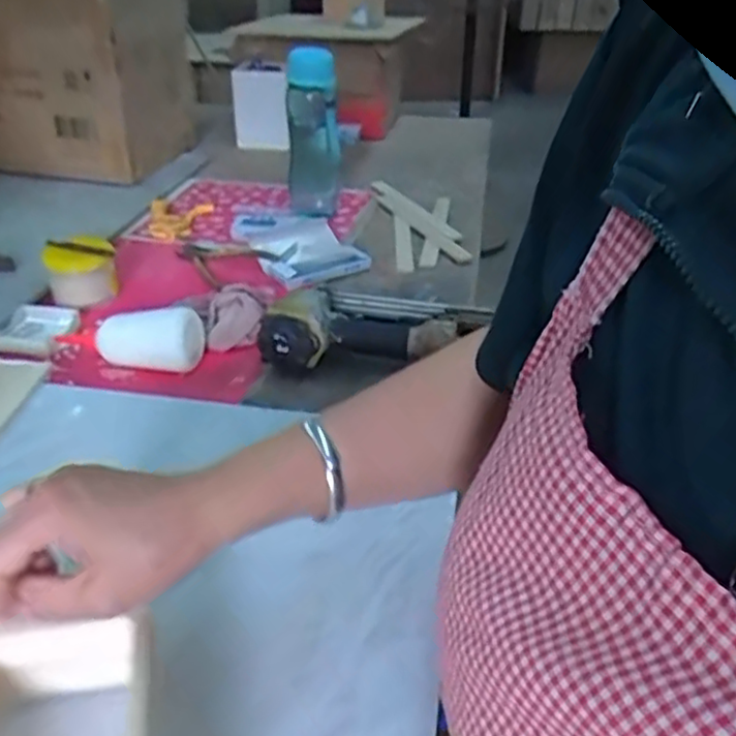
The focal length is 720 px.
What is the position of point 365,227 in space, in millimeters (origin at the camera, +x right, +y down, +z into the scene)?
(-4, -210, 1081)

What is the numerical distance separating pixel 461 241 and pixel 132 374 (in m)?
0.512

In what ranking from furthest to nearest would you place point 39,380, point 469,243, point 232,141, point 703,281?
point 232,141 > point 469,243 > point 39,380 > point 703,281

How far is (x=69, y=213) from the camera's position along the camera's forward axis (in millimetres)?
1104

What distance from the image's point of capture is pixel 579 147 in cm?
27.8

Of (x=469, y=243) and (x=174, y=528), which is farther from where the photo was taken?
(x=469, y=243)

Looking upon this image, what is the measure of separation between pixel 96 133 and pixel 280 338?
672 mm

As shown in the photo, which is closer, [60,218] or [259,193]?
[60,218]

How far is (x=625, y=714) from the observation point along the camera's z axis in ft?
0.547

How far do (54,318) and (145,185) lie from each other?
1.554ft

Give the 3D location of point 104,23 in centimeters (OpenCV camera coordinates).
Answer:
(-39.8, -52.1, 108.9)

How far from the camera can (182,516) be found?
14.53 inches

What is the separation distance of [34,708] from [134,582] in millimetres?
124

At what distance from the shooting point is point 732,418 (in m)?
0.177

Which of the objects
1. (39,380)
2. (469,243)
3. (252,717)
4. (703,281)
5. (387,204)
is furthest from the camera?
(387,204)

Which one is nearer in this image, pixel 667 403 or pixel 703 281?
pixel 703 281

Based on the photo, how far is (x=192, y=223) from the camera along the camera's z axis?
3.577 ft

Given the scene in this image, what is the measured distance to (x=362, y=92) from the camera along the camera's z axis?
1.472m

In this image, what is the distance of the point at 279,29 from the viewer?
1.449 metres

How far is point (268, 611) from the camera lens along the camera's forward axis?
1.535 feet

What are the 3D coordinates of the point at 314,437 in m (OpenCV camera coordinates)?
(-0.031, 0.040, 0.413)

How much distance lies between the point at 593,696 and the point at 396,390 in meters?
0.258

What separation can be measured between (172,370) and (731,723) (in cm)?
65.6
